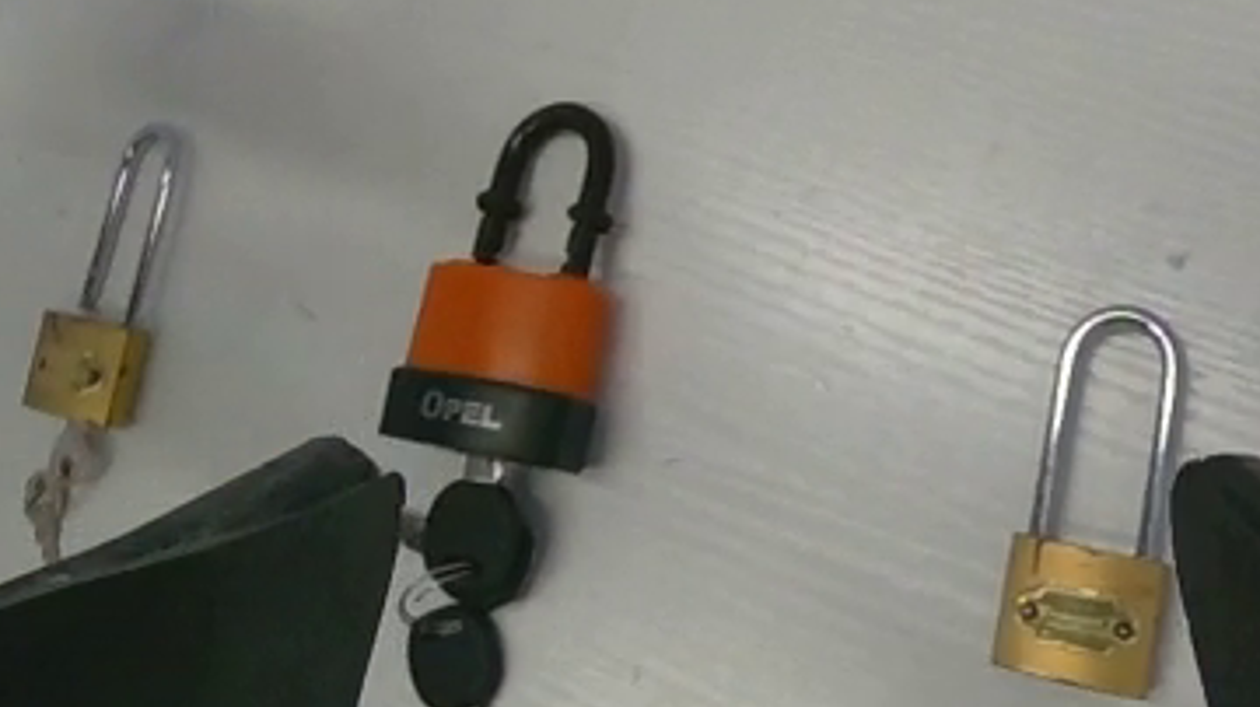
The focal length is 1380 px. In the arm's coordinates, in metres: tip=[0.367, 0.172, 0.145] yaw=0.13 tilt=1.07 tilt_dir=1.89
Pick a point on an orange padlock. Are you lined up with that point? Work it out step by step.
Orange padlock: pixel (498, 379)
Going straight down, the gripper lands at: (1022, 499)
Gap right in the image ≈ -0.110 m
Gap up in the image ≈ 0.025 m
Image right, in the arm's axes = (cos(yaw), sin(yaw)) = (cos(0.13), sin(0.13)) = (0.992, 0.130)
Image up, in the arm's axes = (-sin(yaw), cos(yaw)) = (-0.130, 0.992)
Move = gap right × image right + gap up × image up = -0.110 × (0.992, 0.130) + 0.025 × (-0.130, 0.992) = (-0.112, 0.011) m
Target = tip + move = (0.367, 0.172) + (-0.112, 0.011) = (0.255, 0.183) m
Distance to move = √((-0.112)² + 0.011²) = 0.113 m
Lined up (within 0.02 m)? 0.113 ≥ 0.02, so no
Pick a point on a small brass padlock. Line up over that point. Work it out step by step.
Small brass padlock: pixel (1079, 614)
Going straight down, the gripper lands at: (1022, 499)
Gap right in the image ≈ 0.012 m
Gap up in the image ≈ -0.022 m
Image right, in the arm's axes = (cos(yaw), sin(yaw)) = (cos(0.13), sin(0.13)) = (0.992, 0.130)
Image up, in the arm's axes = (-sin(yaw), cos(yaw)) = (-0.130, 0.992)
Move = gap right × image right + gap up × image up = 0.012 × (0.992, 0.130) + (-0.022) × (-0.130, 0.992) = (0.015, -0.020) m
Target = tip + move = (0.367, 0.172) + (0.015, -0.020) = (0.382, 0.152) m
Distance to move = √(0.015² + (-0.020)²) = 0.025 m
Already lined up (within 0.02 m)? 0.025 ≥ 0.02, so no
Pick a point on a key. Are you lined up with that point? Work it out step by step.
Key: pixel (481, 544)
Going straight down, the gripper lands at: (1022, 499)
Gap right in the image ≈ -0.117 m
Gap up in the image ≈ -0.010 m
Image right, in the arm's axes = (cos(yaw), sin(yaw)) = (cos(0.13), sin(0.13)) = (0.992, 0.130)
Image up, in the arm's axes = (-sin(yaw), cos(yaw)) = (-0.130, 0.992)
Move = gap right × image right + gap up × image up = -0.117 × (0.992, 0.130) + (-0.010) × (-0.130, 0.992) = (-0.115, -0.025) m
Target = tip + move = (0.367, 0.172) + (-0.115, -0.025) = (0.252, 0.147) m
Distance to move = √((-0.115)² + (-0.025)²) = 0.118 m
Lined up (within 0.02 m)? 0.118 ≥ 0.02, so no
